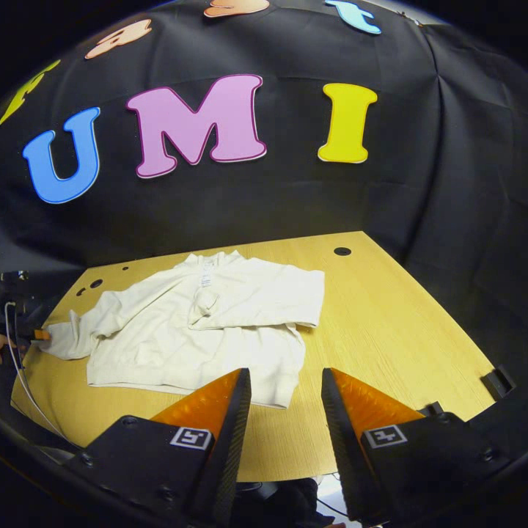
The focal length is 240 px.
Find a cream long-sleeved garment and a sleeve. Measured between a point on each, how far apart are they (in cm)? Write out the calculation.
Cream long-sleeved garment: pixel (202, 321), depth ≈ 49.2 cm
Sleeve: pixel (273, 295), depth ≈ 54.0 cm
Difference in the image plane ≈ 16.8 cm
Depth difference = 54.0 − 49.2 = 4.8 cm
Total distance = √(difference in the image plane² + depth difference²) = √(16.8² + 4.8²) = 17.5 cm
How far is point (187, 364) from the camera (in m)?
0.38
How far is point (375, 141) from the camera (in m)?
0.59
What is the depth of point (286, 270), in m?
0.64
